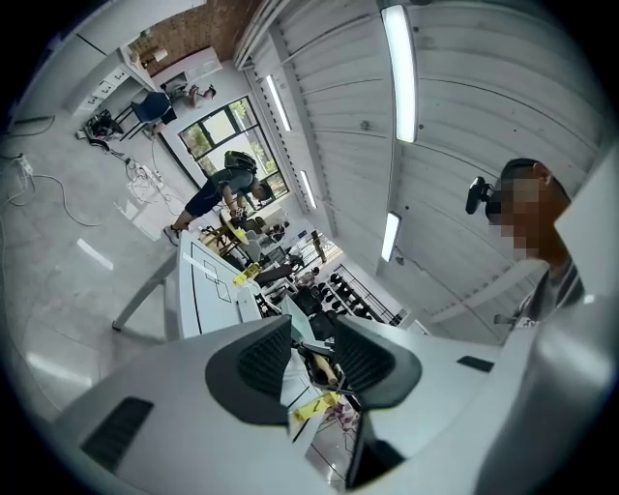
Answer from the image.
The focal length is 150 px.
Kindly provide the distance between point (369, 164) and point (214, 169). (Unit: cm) Around 435.8 cm, point to point.
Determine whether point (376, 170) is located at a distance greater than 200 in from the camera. no
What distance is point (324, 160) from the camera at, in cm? 304.3 cm from the camera.
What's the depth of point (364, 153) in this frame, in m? Looks like 2.035 m.
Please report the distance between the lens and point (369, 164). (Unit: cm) It's roughly 210.2 cm from the lens.
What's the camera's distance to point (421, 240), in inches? Looks like 84.0 in.
